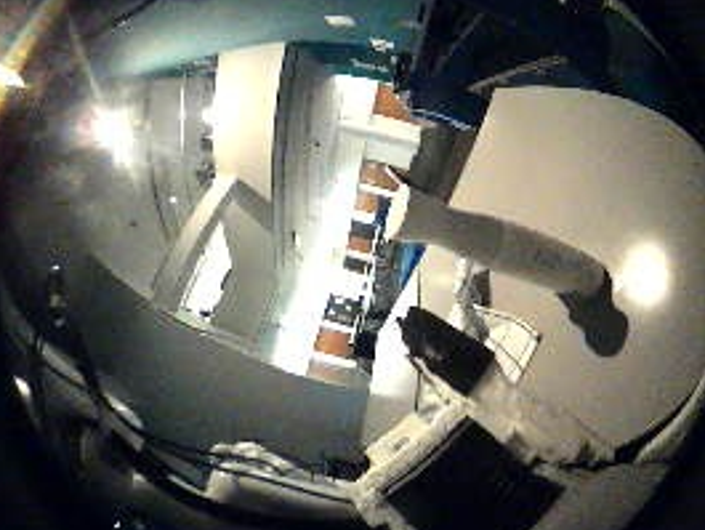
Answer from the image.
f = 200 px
The spot at [291, 376] lies at roughly 7 ft from the camera.
The estimated depth of the spot at [251, 139] from the camera is 9 ft.
The estimated depth of the spot at [230, 193] from the camera is 10 ft.
The camera is separated from the spot at [272, 243] by 12 ft.
The distance from the camera to the spot at [413, 257] is 7 ft.
